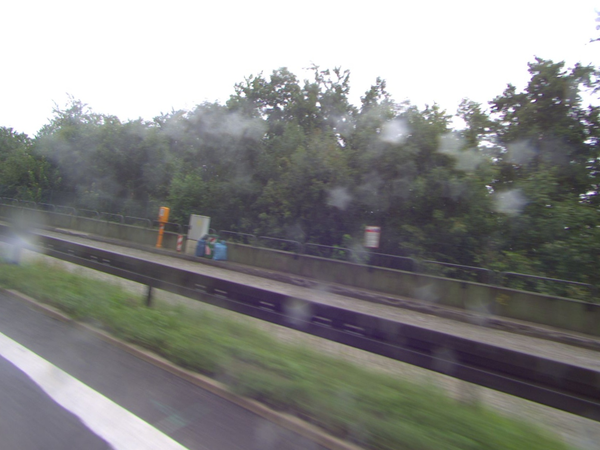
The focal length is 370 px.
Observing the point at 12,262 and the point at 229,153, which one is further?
the point at 229,153

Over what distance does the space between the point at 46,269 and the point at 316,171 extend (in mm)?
11869

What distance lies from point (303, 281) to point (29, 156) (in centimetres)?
3329

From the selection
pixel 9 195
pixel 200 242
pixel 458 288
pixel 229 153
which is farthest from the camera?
pixel 9 195

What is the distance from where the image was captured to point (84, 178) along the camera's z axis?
28416mm

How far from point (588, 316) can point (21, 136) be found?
67.3 m

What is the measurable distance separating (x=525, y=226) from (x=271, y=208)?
487 inches

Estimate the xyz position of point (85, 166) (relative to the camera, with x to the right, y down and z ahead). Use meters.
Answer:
(-16.39, -4.31, 29.55)

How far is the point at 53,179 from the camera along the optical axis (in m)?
28.5

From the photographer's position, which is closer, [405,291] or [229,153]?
[405,291]

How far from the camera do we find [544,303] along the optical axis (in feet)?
28.2

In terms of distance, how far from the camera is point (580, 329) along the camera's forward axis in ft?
26.7

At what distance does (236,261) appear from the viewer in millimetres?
14307

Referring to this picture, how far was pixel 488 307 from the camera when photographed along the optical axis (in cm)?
931

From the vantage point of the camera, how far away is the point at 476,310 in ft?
31.0

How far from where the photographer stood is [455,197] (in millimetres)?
15141

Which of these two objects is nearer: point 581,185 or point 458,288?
point 458,288

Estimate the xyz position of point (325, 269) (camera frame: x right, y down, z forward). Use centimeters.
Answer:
(86, 143, 1215)

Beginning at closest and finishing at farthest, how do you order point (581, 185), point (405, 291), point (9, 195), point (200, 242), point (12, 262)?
point (12, 262), point (405, 291), point (200, 242), point (581, 185), point (9, 195)

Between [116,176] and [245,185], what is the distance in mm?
11668

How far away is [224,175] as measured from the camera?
22710mm

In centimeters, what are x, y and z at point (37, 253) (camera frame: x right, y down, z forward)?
(-466, 49, 686)

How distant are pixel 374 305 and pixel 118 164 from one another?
24.2m
